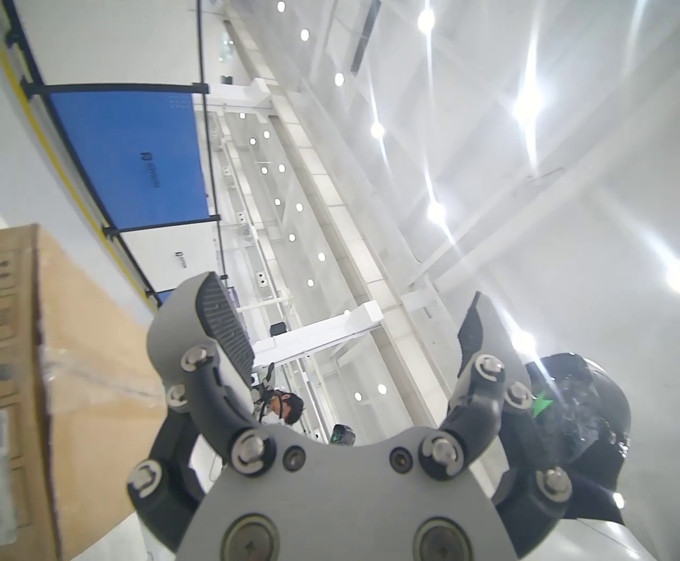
1. which one closer to camera, the spot at (x=391, y=314) or the box at (x=79, y=345)? Return JSON.
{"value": "box at (x=79, y=345)"}
2. which one closer to camera, the spot at (x=483, y=317) or the spot at (x=163, y=161)? Return JSON.
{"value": "spot at (x=483, y=317)"}
3. which one closer to camera, the spot at (x=306, y=508) or the spot at (x=602, y=390)? Return JSON.
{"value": "spot at (x=306, y=508)"}
4. which one closer to camera, the spot at (x=226, y=427) or the spot at (x=327, y=361)? Return JSON.
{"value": "spot at (x=226, y=427)"}
5. Determine the distance from the box at (x=79, y=345) to the spot at (x=483, y=317). I need it in mm. A rough figure will do. Return JSON.
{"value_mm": 310}
6. Quick check: how far is the spot at (x=391, y=314) from the spot at (x=226, y=427)? I need it in mm. A rough figure will do. Return JSON.
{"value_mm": 4529}
